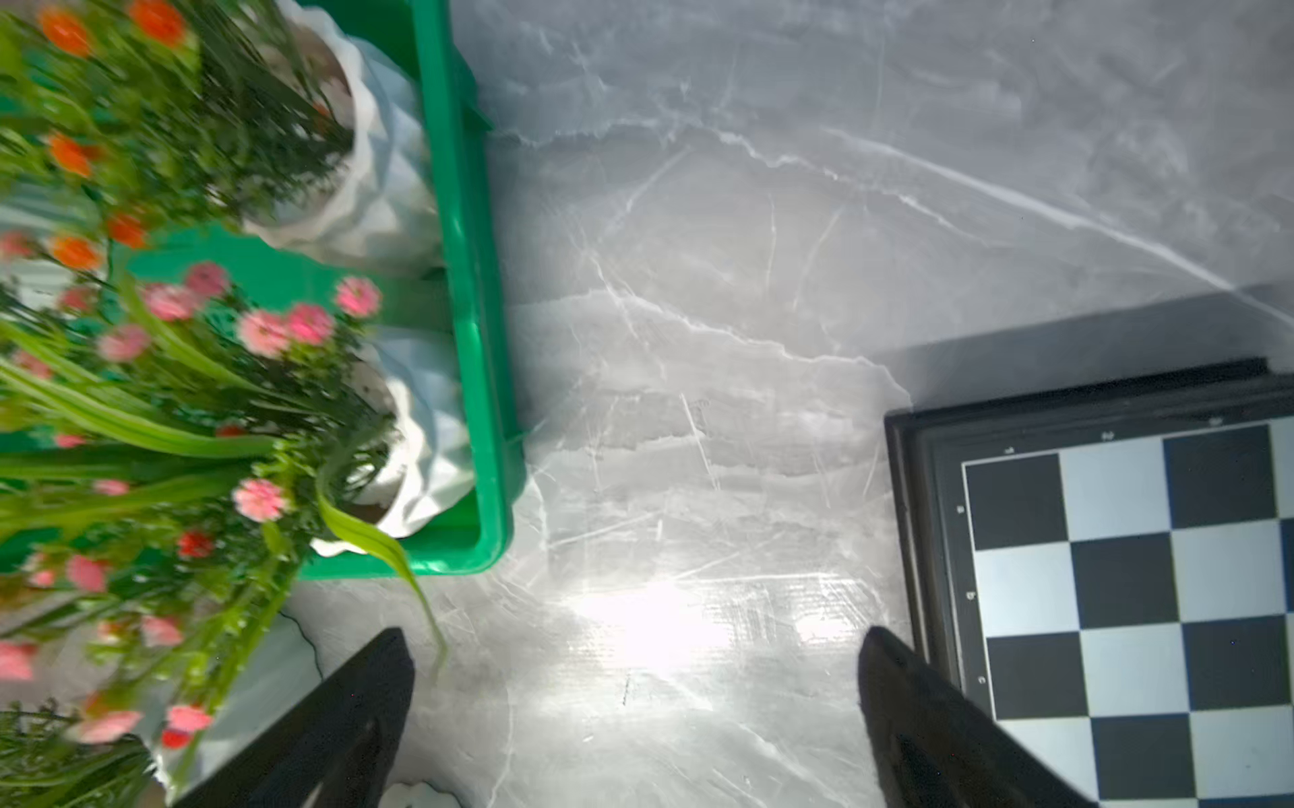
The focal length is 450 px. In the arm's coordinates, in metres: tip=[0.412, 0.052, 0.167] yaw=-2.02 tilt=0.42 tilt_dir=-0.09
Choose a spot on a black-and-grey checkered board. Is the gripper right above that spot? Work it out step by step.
Black-and-grey checkered board: at (1134, 540)
Where the gripper would land: (680, 475)
Offset right in the image ≈ 0.184 m
Offset up in the image ≈ -0.008 m
Image right, in the arm's axes = (cos(yaw), sin(yaw)) = (cos(-2.02), sin(-2.02)) = (-0.434, -0.901)
Image up, in the arm's axes = (-sin(yaw), cos(yaw)) = (0.901, -0.434)
Move = offset right · image right + offset up · image up = 0.184 · (-0.434, -0.901) + (-0.008) · (0.901, -0.434) = (-0.087, -0.162) m
Goal = tip + move = (0.412, 0.052) + (-0.087, -0.162) = (0.325, -0.110) m
Distance to move = √((-0.087)² + (-0.162)²) = 0.184 m
Lined up (within 0.02 m)? 0.184 ≥ 0.02, so no
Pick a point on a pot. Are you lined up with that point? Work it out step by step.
Pot: at (406, 374)
Where the gripper would land: (680, 475)
Offset right in the image ≈ -0.106 m
Offset up in the image ≈ 0.052 m
Image right, in the arm's axes = (cos(yaw), sin(yaw)) = (cos(-2.02), sin(-2.02)) = (-0.434, -0.901)
Image up, in the arm's axes = (-sin(yaw), cos(yaw)) = (0.901, -0.434)
Move = offset right · image right + offset up · image up = -0.106 · (-0.434, -0.901) + 0.052 · (0.901, -0.434) = (0.093, 0.073) m
Goal = tip + move = (0.412, 0.052) + (0.093, 0.073) = (0.505, 0.125) m
Distance to move = √(0.093² + 0.073²) = 0.118 m
Lined up (within 0.02 m)? 0.118 ≥ 0.02, so no
